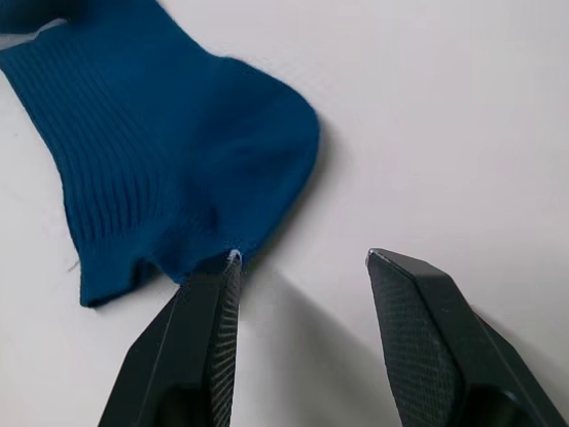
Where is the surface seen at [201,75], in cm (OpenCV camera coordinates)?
(-3.3, -5.4, 15.8)

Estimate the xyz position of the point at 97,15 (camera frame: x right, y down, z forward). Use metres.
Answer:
(-0.092, -0.097, 0.194)

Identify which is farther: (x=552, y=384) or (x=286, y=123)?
(x=286, y=123)

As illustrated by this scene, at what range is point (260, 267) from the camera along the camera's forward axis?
0.12m

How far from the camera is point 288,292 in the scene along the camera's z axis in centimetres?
11.4

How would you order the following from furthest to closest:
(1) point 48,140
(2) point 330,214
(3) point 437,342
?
(1) point 48,140
(2) point 330,214
(3) point 437,342

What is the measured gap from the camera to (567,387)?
90 millimetres

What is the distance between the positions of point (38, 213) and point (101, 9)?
0.11 meters

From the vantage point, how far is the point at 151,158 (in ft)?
0.47

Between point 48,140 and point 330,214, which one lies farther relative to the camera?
point 48,140

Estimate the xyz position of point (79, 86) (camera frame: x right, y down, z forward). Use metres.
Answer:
(-0.091, -0.056, 0.175)

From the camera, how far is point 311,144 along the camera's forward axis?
0.431ft

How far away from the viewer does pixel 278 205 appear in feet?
0.41

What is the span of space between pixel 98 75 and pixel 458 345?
7.07 inches

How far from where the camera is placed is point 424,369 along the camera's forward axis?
0.220ft

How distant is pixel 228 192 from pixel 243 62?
2.23 inches

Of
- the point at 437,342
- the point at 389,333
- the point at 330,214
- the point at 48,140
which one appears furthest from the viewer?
the point at 48,140

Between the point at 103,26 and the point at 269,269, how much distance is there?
0.15m

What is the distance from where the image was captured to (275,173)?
0.13m

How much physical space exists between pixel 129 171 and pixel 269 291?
69mm

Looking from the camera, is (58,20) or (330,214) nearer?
(330,214)

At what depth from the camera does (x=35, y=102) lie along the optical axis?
0.578 ft
